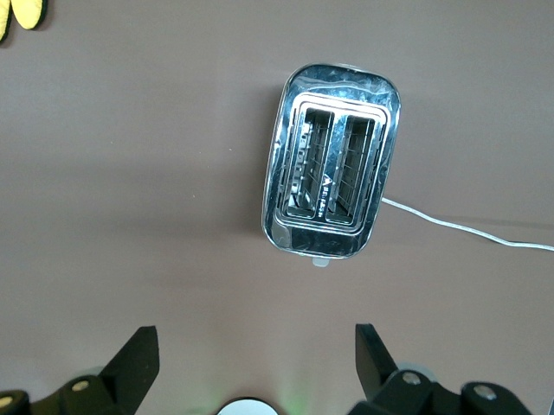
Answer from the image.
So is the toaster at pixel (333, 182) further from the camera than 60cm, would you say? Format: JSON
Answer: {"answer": false}
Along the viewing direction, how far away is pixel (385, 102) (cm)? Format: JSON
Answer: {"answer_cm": 41}
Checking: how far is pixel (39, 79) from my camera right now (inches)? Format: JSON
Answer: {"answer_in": 22}
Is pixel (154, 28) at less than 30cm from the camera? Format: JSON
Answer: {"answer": false}
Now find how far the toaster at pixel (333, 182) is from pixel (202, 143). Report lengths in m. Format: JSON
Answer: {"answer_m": 0.27}
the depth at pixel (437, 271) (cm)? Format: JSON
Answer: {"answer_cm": 66}
